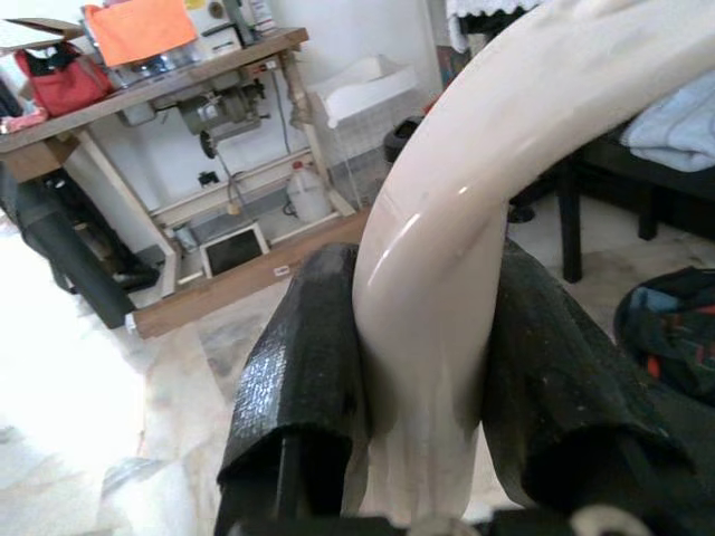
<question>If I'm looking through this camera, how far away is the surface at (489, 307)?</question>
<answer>2.5 in or so.</answer>
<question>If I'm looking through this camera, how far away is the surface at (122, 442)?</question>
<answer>46.0 in or so.</answer>
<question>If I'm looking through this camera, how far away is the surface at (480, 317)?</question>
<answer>2.5 in or so.</answer>
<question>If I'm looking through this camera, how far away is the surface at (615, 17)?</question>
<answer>3.1 in or so.</answer>
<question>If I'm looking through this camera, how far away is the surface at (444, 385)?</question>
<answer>2.7 in or so.</answer>
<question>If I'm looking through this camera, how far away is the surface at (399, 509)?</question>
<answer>3.4 in or so.</answer>
